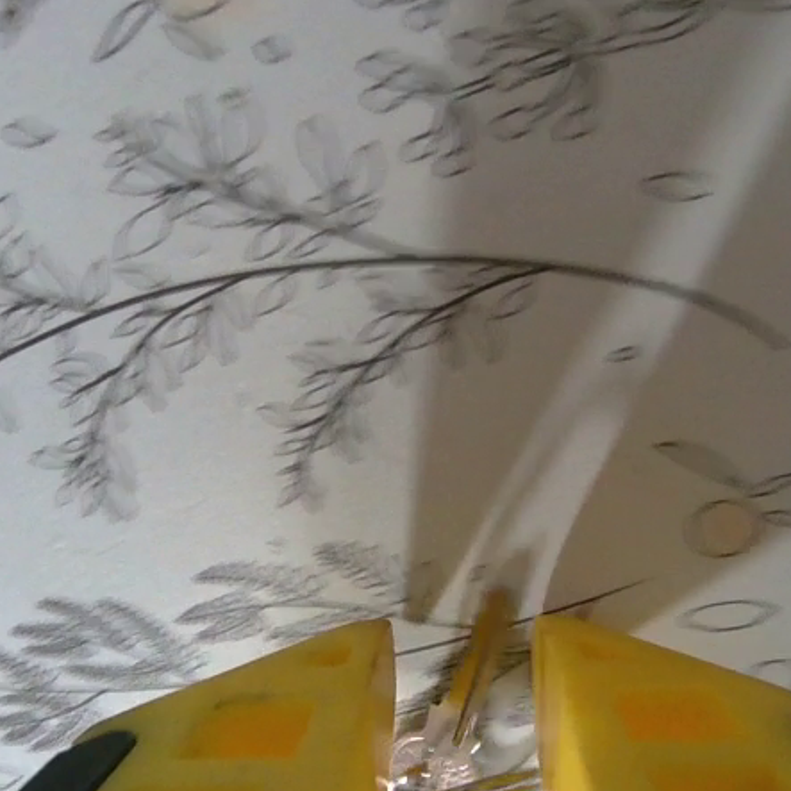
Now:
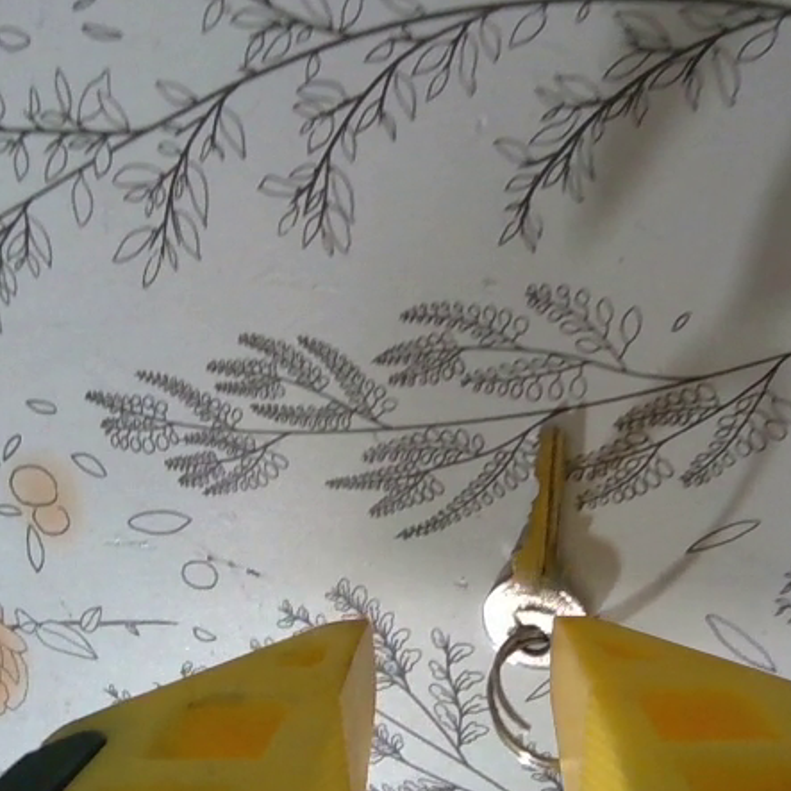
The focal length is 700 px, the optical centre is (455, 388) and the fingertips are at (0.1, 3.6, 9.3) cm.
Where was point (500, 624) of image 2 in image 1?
out of view
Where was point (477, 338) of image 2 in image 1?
[274, 596]
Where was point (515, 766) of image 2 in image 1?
out of view
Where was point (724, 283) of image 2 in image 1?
[515, 533]
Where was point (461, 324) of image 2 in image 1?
[257, 583]
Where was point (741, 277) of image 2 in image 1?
[533, 527]
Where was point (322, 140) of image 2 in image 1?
[85, 413]
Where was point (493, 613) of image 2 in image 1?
out of view
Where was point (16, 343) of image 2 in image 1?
out of view
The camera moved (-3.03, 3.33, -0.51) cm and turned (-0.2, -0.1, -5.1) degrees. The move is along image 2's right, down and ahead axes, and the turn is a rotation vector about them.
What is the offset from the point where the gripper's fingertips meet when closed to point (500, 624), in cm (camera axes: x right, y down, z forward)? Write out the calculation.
Same point in image 1: out of view, so can't triangulate
Depth by eye ≈ 11.2 cm
Right of the camera = (x - centre x) * depth / focal length = (500 - 455) * 11.2 / 700 = 0.7 cm
Down from the camera = (y - centre y) * depth / focal length = (624 - 388) * 11.2 / 700 = 3.8 cm
Offset = (right, down, depth) - fingertips = (0.7, 3.8, 11.2) - (0.1, 3.6, 9.3) = (0.6, 0.2, 1.9) cm
If I closed now, would that point be between the fingertips? no
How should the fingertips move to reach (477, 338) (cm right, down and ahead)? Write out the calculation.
Same point in image 1: (274, 596)
Lens distortion: small
Corrected for the turn = (274, 596) rotated by (0.2, 0.1, 5.1) degrees = (258, 576)
Parallax in y = 576 - 338 = 238 px
Pixels from centre = 576 - 388 = 188 px
Depth = (focal length * move down - pixels from centre * move ahead) / parallax = (700 * 3.33 - 188 * (-0.51)) / 238 = (2331 - (-95.88)) / 238 = 2426.88 / 238 = 10.2 cm
Right of the camera = (x - centre x) * depth / focal length = (477 - 455) * 10.2 / 700 = 0.3 cm
Down from the camera = (y - centre y) * depth / focal length = (338 - 388) * 10.2 / 700 = -0.7 cm
Offset = (right, down, depth) - fingertips = (0.3, -0.7, 10.2) - (0.1, 3.6, 9.3) = (0.2, -4.3, 0.9) cm
If I closed now, would that point be between the fingertips? no
